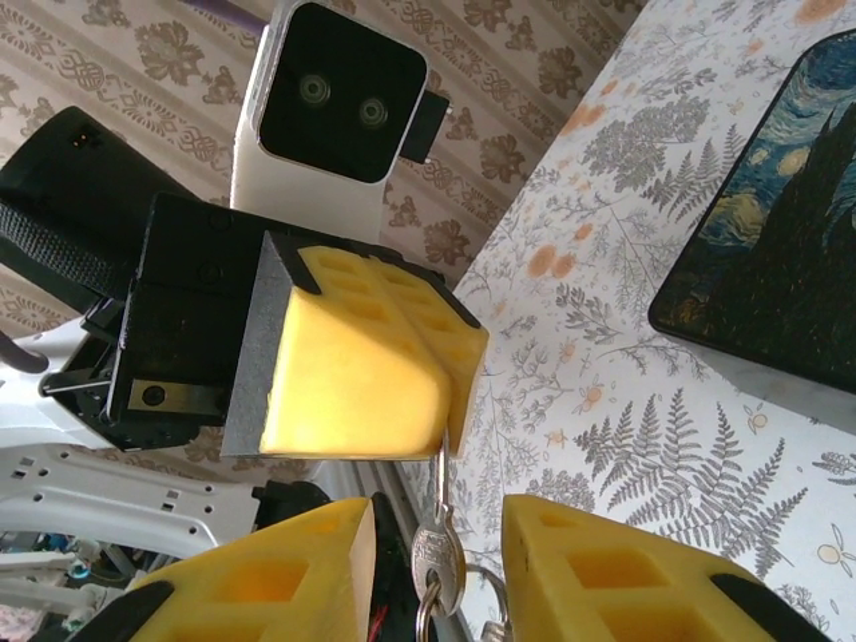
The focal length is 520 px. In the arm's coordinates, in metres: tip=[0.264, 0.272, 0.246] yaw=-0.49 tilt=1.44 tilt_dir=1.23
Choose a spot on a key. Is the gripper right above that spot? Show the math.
Key: at (439, 553)
Where the gripper would land: (445, 522)
Offset right in the picture ≈ -0.004 m
Offset up in the picture ≈ -0.003 m
Picture right, in the arm's axes = (cos(yaw), sin(yaw)) = (cos(-0.49), sin(-0.49)) = (0.882, -0.471)
Picture up, in the arm's axes = (-sin(yaw), cos(yaw)) = (0.471, 0.882)
Move = offset right × picture right + offset up × picture up = -0.004 × (0.882, -0.471) + (-0.003) × (0.471, 0.882) = (-0.005, -0.001) m
Target = tip + move = (0.264, 0.272) + (-0.005, -0.001) = (0.259, 0.271) m
Distance to move = √((-0.005)² + (-0.001)²) = 0.005 m
Lined up (within 0.02 m)? 0.005 < 0.02, so yes
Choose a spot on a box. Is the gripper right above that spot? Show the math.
Box: at (776, 253)
Where the gripper would land: (445, 522)
Offset right in the picture ≈ 0.074 m
Offset up in the picture ≈ 0.148 m
Picture right, in the arm's axes = (cos(yaw), sin(yaw)) = (cos(-0.49), sin(-0.49)) = (0.882, -0.471)
Picture up, in the arm's axes = (-sin(yaw), cos(yaw)) = (0.471, 0.882)
Move = offset right × picture right + offset up × picture up = 0.074 × (0.882, -0.471) + 0.148 × (0.471, 0.882) = (0.135, 0.096) m
Target = tip + move = (0.264, 0.272) + (0.135, 0.096) = (0.399, 0.368) m
Distance to move = √(0.135² + 0.096²) = 0.166 m
Lined up (within 0.02 m)? 0.166 ≥ 0.02, so no
